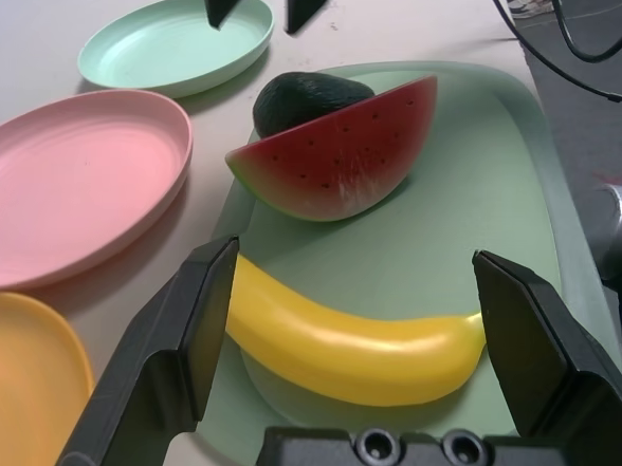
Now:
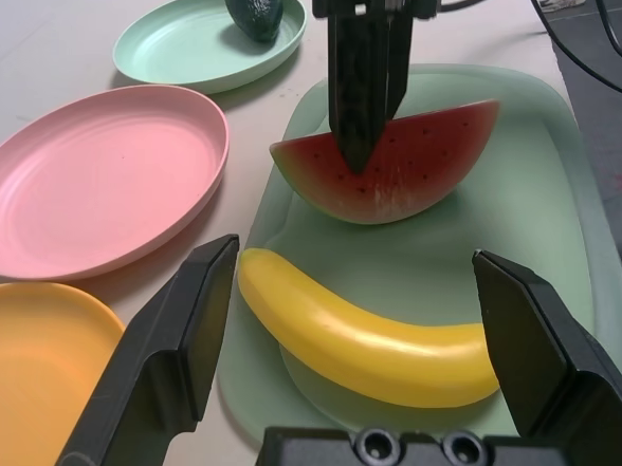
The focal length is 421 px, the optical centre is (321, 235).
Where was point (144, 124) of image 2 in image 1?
[109, 129]
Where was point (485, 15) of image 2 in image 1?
[452, 13]
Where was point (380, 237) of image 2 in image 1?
[347, 234]
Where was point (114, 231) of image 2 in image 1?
[74, 238]
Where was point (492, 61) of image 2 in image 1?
[460, 57]
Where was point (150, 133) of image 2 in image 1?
[115, 138]
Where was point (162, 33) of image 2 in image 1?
[130, 40]
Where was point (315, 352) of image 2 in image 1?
[273, 352]
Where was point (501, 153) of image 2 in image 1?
[469, 146]
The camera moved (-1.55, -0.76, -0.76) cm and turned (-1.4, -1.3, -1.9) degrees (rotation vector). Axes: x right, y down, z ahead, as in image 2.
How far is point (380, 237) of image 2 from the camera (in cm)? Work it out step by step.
In image 1: (347, 234)
Lens distortion: small
Corrected for the turn = (347, 234) rotated by (1.4, 1.3, 1.9) degrees = (357, 225)
Shift in x = 357 - 380 = -23 px
Pixels from centre = 357 - 321 = 36 px
Depth = (focal length · move right - pixels from centre · move ahead) / shift = (421 · (-1.55) - 36 · (-0.76)) / (-23) = (-652.55 - (-27.36)) / (-23) = -625.19 / (-23) = 27.2 cm
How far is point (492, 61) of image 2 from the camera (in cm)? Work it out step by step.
In image 1: (460, 57)
Lens distortion: small
Corrected for the turn = (460, 57) rotated by (1.4, 1.3, 1.9) degrees = (478, 48)
Shift in x = 478 - 492 = -14 px
Pixels from centre = 478 - 321 = 157 px
Depth = (focal length · move right - pixels from centre · move ahead) / shift = (421 · (-1.55) - 157 · (-0.76)) / (-14) = (-652.55 - (-119.32)) / (-14) = -533.23 / (-14) = 38.1 cm
